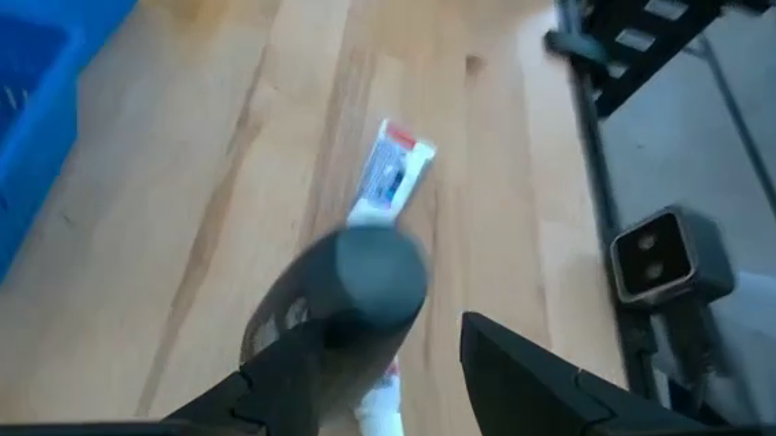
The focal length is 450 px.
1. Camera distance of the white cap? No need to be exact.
0.17 meters
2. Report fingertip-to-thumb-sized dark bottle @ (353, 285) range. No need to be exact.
0.02 meters
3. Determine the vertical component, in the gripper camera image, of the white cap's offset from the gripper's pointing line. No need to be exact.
Down 0.07 meters
